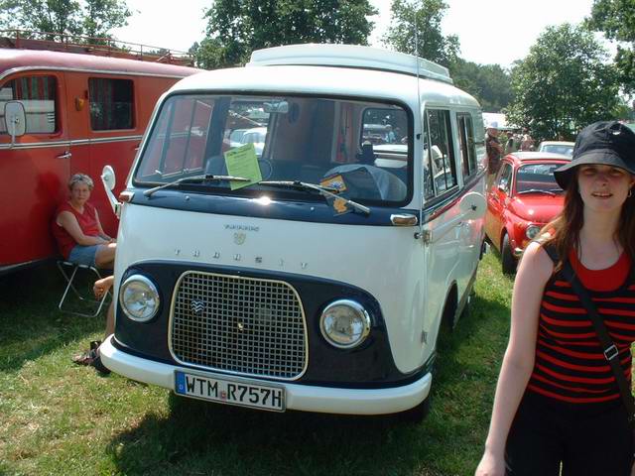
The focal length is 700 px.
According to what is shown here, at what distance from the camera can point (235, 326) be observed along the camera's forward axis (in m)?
3.85

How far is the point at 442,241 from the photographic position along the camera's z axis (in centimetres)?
461

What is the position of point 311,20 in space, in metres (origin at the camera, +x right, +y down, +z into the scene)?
(-0.32, -10.78, 34.81)

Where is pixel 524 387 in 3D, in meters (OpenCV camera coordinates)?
(0.71, 0.51, 2.42)

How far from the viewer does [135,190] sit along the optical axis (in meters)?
4.34

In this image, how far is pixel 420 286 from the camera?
12.9 feet

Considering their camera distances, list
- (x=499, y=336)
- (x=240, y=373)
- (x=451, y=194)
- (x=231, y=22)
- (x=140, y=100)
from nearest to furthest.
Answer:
(x=240, y=373), (x=451, y=194), (x=499, y=336), (x=140, y=100), (x=231, y=22)

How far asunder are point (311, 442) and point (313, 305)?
3.64 ft

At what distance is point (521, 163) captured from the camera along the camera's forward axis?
33.7 feet

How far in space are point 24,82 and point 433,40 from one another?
3215 centimetres

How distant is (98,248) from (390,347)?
4009 millimetres

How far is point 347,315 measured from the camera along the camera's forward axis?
371cm

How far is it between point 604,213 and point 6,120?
540 cm

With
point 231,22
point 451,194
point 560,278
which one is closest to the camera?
point 560,278

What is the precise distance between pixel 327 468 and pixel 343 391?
2.04 ft

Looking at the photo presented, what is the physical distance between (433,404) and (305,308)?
1792 mm

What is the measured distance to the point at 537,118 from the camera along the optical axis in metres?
28.6

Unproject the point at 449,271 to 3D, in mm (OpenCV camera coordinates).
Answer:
(929, 233, 4934)

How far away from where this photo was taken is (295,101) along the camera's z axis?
4.45 m

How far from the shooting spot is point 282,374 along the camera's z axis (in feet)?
12.6

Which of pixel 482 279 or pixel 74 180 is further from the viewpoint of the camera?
pixel 482 279

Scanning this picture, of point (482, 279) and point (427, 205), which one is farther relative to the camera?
point (482, 279)

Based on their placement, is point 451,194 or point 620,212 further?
point 451,194
